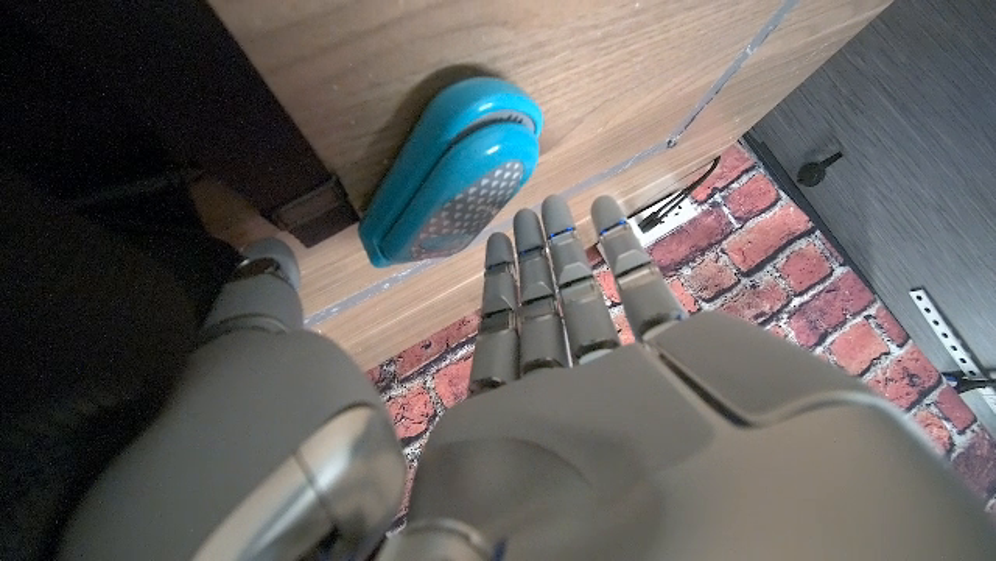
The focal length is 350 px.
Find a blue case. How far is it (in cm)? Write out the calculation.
Location: (452, 176)
Endpoints: (406, 262), (513, 84)
Size in pixels = sqrt((513 - 406)**2 + (262 - 84)**2) = 208 px
Physical size ~ 7.6 cm
Depth = focal length * physical size / size in pixels = 350 * 7.6 / 208 = 12.8 cm
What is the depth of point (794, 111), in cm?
138.2
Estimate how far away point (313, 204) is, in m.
0.13
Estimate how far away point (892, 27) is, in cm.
107.5
